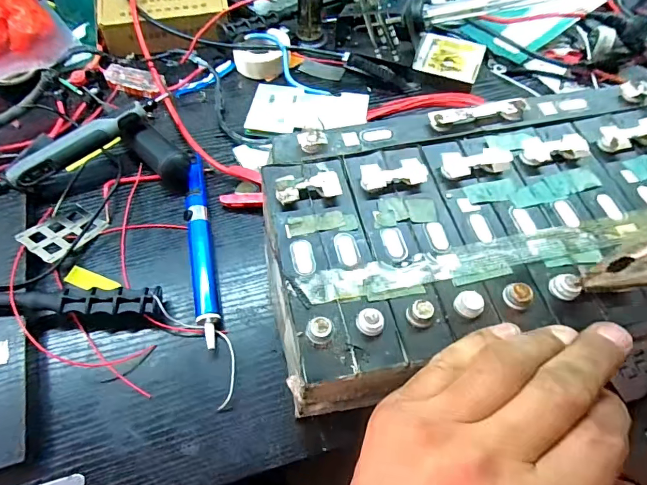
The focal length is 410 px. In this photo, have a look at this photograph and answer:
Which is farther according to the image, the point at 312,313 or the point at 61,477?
the point at 61,477

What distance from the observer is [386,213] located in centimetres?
26.5

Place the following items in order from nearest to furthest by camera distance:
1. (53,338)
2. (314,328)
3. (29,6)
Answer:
(314,328), (53,338), (29,6)

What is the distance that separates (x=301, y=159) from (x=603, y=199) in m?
0.20

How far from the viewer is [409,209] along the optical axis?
26.8cm

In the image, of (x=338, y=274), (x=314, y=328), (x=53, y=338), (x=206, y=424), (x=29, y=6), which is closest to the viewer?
(x=314, y=328)

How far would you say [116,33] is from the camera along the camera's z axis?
47.4cm

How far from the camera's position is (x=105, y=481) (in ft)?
0.84

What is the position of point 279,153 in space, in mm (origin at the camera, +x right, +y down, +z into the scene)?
(-32, -62, 288)

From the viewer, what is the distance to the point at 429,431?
17.5 centimetres

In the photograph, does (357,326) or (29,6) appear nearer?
(357,326)

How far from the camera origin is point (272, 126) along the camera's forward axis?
42.3 centimetres

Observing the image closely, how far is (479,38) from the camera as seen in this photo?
0.51 meters

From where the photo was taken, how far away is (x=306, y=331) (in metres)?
0.22

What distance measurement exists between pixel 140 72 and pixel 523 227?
42.9cm

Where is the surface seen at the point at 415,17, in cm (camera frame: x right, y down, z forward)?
(9.4, -23.3, 45.1)

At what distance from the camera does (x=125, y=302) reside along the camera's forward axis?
30.0 centimetres

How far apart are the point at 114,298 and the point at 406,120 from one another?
257 millimetres

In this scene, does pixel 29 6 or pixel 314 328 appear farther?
pixel 29 6

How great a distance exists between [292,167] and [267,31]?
0.29m

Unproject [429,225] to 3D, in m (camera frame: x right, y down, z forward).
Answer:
(0.065, -0.010, 0.263)

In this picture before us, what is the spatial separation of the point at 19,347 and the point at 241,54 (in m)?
0.37

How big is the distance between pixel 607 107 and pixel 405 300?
0.22 meters
